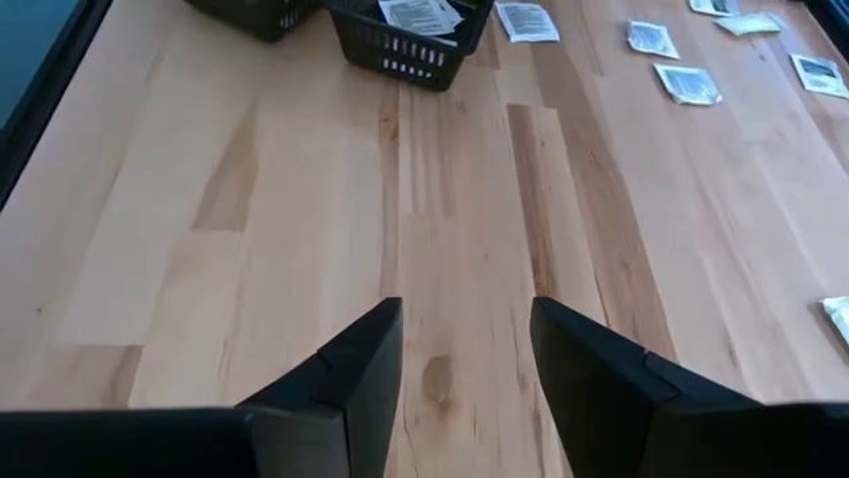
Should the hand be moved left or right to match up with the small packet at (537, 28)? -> right
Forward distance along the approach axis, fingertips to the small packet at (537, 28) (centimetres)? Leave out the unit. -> 35.7
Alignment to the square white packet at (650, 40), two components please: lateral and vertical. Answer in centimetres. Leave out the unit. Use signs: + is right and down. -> [20.8, -9.2]
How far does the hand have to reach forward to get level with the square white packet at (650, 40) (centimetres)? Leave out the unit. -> 37.7
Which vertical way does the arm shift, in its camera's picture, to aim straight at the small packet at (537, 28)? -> up
